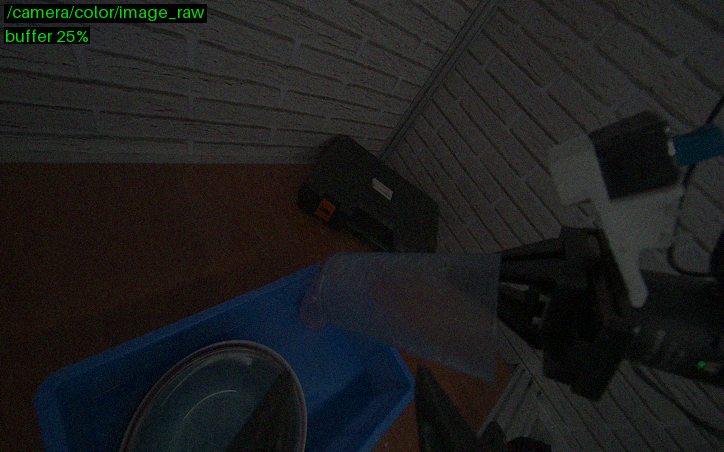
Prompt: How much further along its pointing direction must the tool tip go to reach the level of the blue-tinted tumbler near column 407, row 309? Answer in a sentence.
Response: Moving straight along its axis, the tool tip reaches the level of the blue-tinted tumbler near column 407, row 309 after 7.7 cm.

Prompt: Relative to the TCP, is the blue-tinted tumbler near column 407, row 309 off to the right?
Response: Yep.

